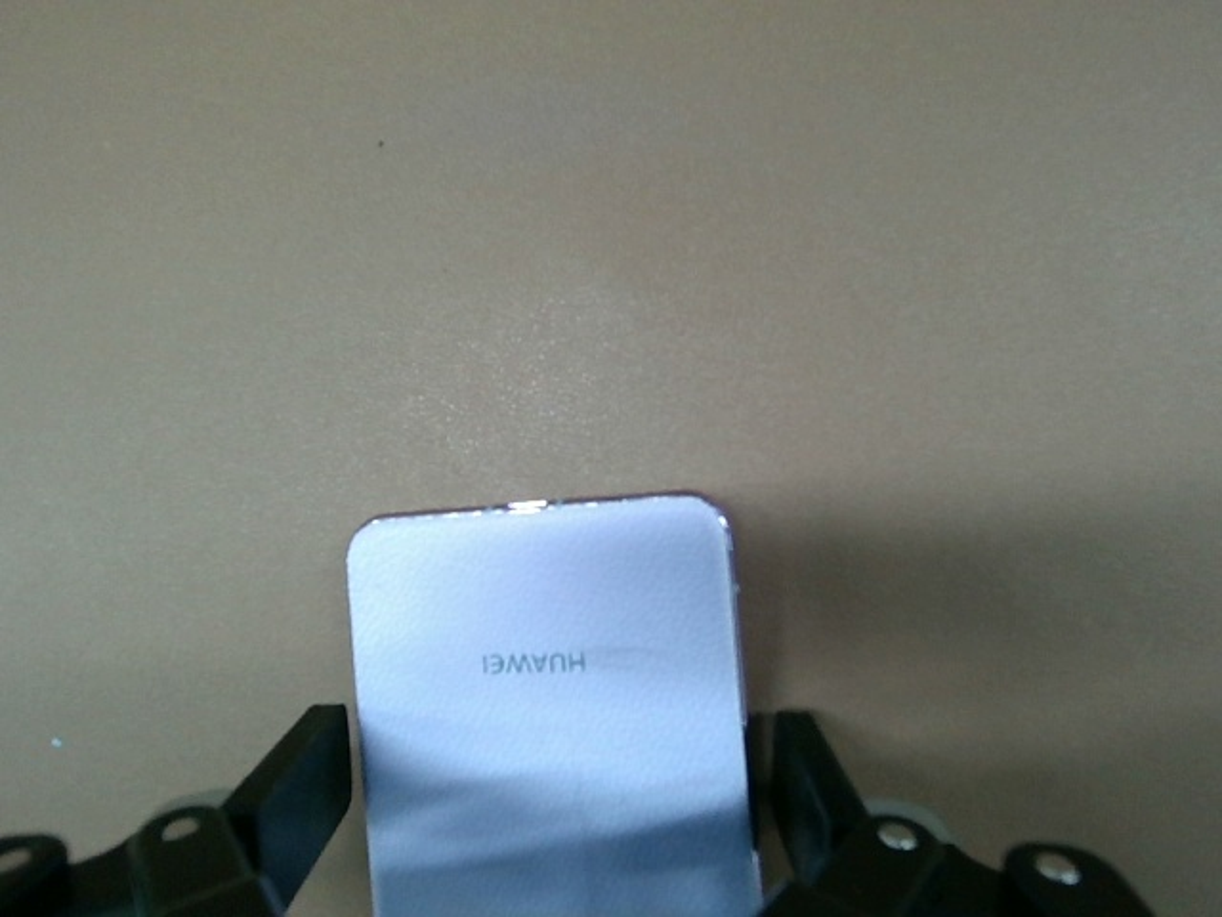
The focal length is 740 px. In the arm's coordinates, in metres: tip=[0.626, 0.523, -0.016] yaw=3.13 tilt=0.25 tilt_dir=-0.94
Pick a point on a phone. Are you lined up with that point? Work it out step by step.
Phone: at (554, 711)
Spot straight below the gripper: (567, 730)
Offset right in the picture ≈ 0.005 m
Offset up in the picture ≈ 0.013 m
Picture right, in the arm's axes = (cos(yaw), sin(yaw)) = (cos(3.13), sin(3.13)) = (-1.000, 0.012)
Picture up, in the arm's axes = (-sin(yaw), cos(yaw)) = (-0.012, -1.000)
Move = offset right × picture right + offset up × picture up = 0.005 × (-1.000, 0.012) + 0.013 × (-0.012, -1.000) = (-0.005, -0.013) m
New position = tip + move = (0.626, 0.523) + (-0.005, -0.013) = (0.621, 0.510) m
Distance to move = √((-0.005)² + (-0.013)²) = 0.014 m
Lined up (within 0.02 m)? 0.014 < 0.02, so yes
